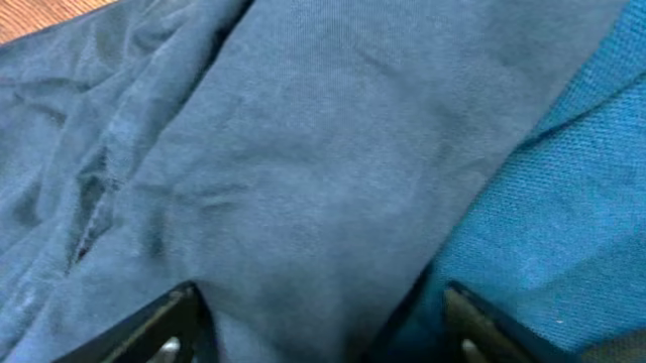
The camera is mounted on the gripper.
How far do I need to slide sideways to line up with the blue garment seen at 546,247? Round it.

Right by 6 cm.

